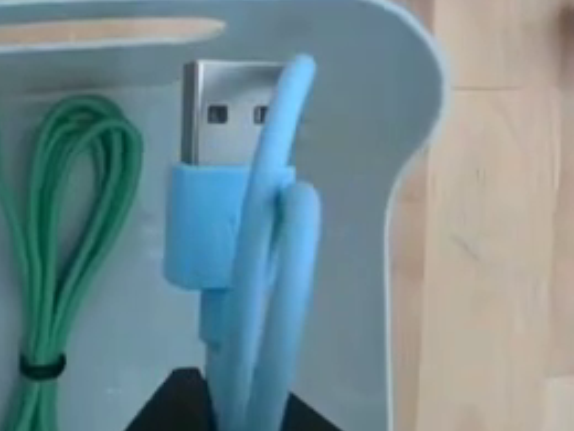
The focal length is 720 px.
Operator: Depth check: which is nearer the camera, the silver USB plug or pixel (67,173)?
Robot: The silver USB plug
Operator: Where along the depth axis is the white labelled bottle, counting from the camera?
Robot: The camera can't see the white labelled bottle from here.
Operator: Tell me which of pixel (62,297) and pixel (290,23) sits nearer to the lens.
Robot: Pixel (290,23)
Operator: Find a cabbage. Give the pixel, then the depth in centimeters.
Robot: I'd need a view that shows the cabbage, and this one doesn't.
